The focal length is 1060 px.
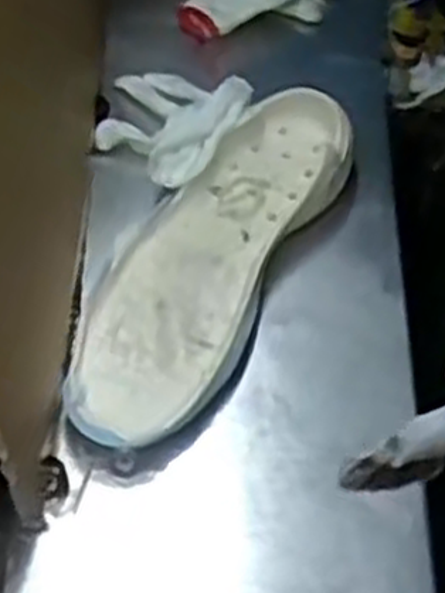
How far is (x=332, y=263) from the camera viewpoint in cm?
72.6

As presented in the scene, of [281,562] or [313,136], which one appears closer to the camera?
[281,562]

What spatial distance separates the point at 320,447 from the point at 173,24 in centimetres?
36.3

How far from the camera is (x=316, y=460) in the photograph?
2.110 feet

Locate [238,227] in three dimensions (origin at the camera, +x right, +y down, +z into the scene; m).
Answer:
(0.011, -0.046, 0.703)

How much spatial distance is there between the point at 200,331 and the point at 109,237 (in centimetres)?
16.2

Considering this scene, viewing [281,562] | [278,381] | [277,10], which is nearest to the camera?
[281,562]

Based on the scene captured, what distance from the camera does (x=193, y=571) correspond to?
610 mm

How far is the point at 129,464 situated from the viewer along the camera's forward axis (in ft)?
2.08

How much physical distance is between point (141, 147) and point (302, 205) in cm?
13.4

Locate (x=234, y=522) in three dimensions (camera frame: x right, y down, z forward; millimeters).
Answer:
(7, 127, 619)

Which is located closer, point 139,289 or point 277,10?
point 139,289

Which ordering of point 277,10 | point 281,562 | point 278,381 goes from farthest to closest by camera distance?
point 277,10 > point 278,381 > point 281,562

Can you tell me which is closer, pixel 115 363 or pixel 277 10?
pixel 115 363

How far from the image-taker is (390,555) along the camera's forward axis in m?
0.61

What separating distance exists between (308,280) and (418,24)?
0.23 m

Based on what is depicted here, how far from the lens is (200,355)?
0.65 metres

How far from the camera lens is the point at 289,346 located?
2.272 ft

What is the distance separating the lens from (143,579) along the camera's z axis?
607 mm

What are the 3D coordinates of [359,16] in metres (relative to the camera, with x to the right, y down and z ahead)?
(0.117, -0.238, 0.883)

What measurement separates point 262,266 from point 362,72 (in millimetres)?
211

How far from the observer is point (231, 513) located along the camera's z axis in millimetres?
623

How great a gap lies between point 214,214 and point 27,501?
223mm
